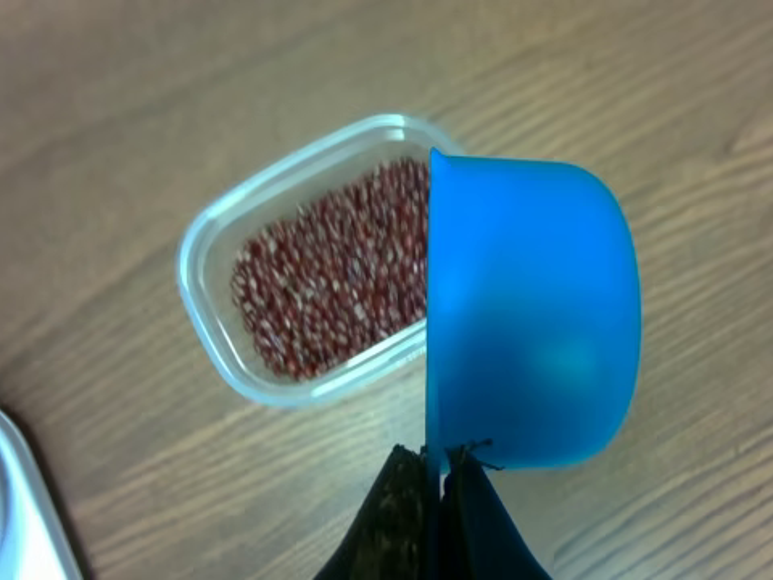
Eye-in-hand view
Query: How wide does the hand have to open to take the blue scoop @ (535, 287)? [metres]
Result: About 0.043 metres.
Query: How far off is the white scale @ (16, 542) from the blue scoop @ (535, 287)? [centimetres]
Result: Around 35.5 centimetres, point to point.
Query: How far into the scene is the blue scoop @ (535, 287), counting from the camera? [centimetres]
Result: About 10.2 centimetres from the camera.
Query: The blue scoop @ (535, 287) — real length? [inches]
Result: Around 2.6 inches long.
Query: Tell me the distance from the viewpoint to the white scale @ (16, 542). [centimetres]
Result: Looks like 29.5 centimetres.
